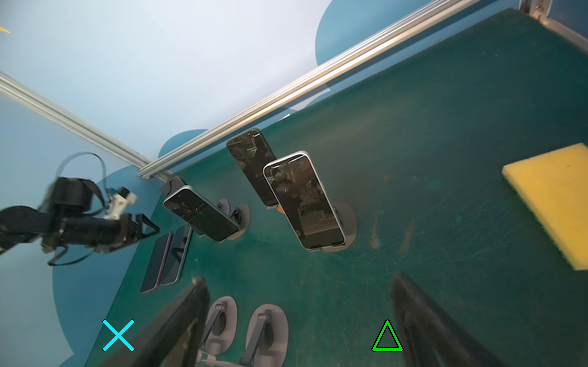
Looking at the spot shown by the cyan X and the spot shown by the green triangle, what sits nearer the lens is the spot shown by the green triangle.
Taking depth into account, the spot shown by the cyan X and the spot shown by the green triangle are 66.0 centimeters apart.
